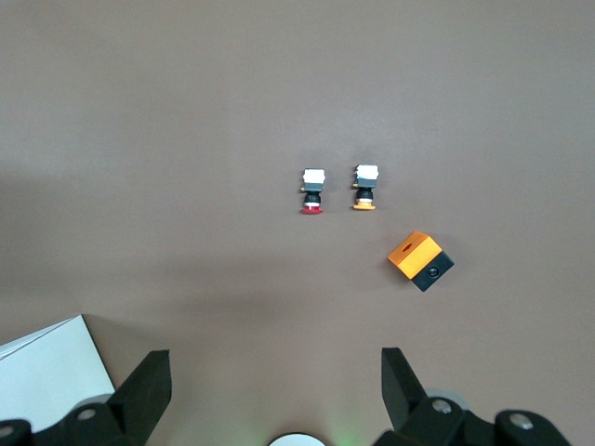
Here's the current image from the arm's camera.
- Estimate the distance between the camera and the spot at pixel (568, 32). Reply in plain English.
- Depth: 617 mm.
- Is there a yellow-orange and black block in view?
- Yes, on the right.
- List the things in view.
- Two small figure-like objects, an orange and black block, a white panel-like object, a partial white round object, black gripper fingers
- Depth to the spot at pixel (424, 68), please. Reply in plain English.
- Looks like 627 mm.
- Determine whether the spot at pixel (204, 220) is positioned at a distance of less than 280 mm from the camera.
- No
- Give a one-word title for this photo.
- Robotics
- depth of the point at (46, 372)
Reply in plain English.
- Somewhere near 550 mm.
